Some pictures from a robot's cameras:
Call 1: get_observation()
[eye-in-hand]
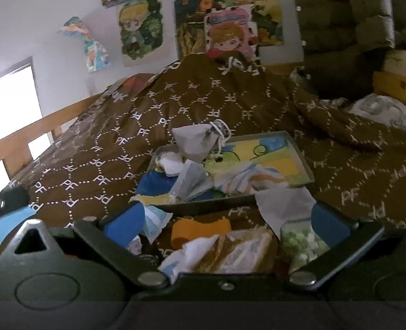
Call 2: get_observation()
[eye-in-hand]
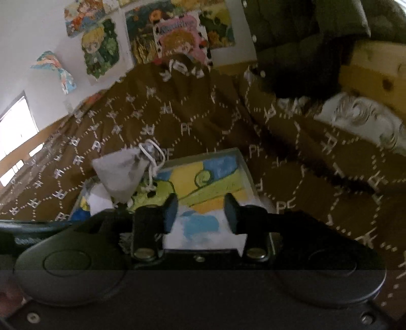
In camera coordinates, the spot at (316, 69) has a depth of 38.7 centimeters.
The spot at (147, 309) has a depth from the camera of 3.5 centimeters.
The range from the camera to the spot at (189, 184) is 33.4 centimeters.
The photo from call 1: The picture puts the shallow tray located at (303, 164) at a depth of 52.4 centimeters.
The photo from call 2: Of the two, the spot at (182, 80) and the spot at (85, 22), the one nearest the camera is the spot at (182, 80).
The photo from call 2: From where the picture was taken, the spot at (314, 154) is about 23.6 centimeters away.
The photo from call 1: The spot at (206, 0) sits 108.1 centimeters from the camera.
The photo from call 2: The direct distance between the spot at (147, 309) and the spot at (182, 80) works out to 52.4 centimeters.
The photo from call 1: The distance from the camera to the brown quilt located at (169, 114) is 81.9 centimeters.
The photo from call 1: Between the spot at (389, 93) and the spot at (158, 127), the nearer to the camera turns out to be the spot at (389, 93).
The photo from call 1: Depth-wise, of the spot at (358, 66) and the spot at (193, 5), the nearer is the spot at (358, 66).
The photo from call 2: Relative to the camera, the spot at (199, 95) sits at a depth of 43.7 centimeters.
